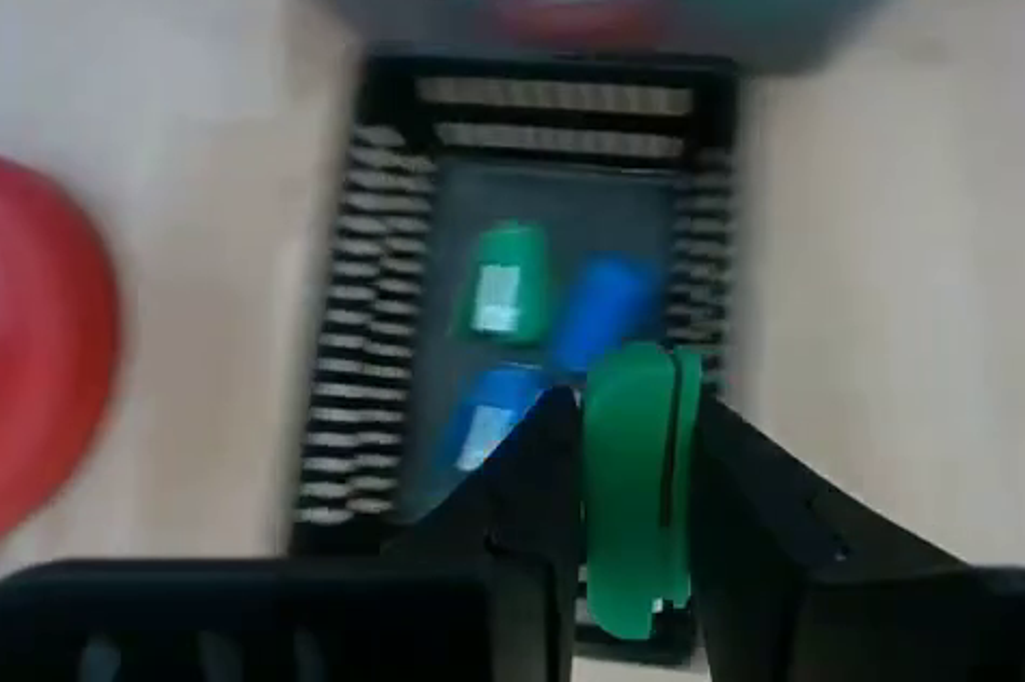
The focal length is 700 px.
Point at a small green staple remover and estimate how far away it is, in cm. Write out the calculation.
Location: (637, 471)
Endpoints: (629, 640), (644, 342)
Size in pixels = sqrt((644 - 629)^2 + (640 - 342)^2) = 298 px
Actual size: about 4.2 cm
Distance from the camera = focal length * actual size / size in pixels = 700 * 4.2 / 298 = 9.9 cm
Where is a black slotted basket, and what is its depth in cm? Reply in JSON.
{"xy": [348, 339], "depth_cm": 19.6}
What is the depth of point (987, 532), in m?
0.208
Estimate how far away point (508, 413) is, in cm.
20.8
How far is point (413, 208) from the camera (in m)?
0.227
